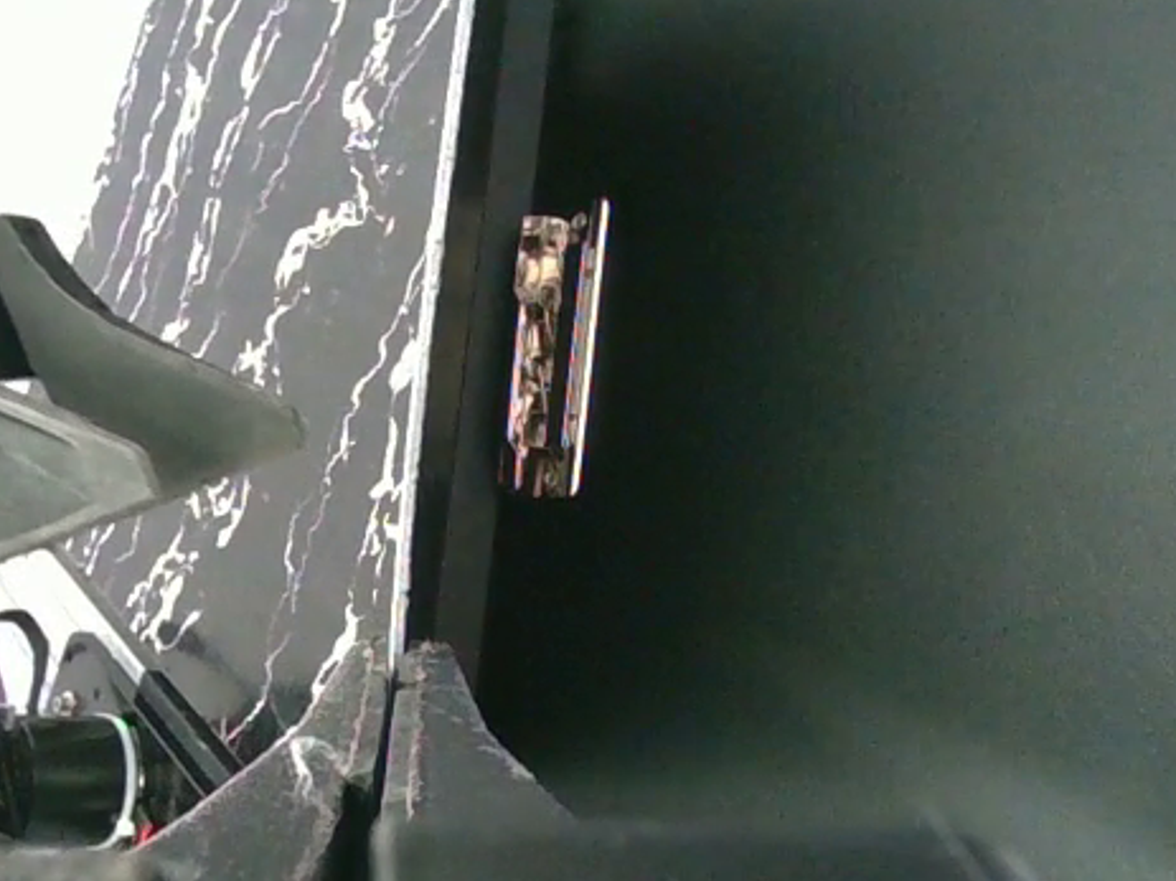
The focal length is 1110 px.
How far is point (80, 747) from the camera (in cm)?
49.7
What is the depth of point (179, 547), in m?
0.537
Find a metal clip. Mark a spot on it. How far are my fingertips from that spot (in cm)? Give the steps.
Where the fingertips would meet: pixel (395, 667), depth ≈ 14.9 cm
Metal clip: pixel (560, 245), depth ≈ 37.2 cm
Ahead = object depth − fingertip depth = 37.2 − 14.9 = 22.3 cm
Right of the fingertips ≈ 4.4 cm
Down from the fingertips ≈ -11.6 cm
Total distance = √(ahead² + right² + down²) = √(22.3² + 4.4² + (-11.6)²) = 25.5 cm
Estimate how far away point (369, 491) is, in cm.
43.4
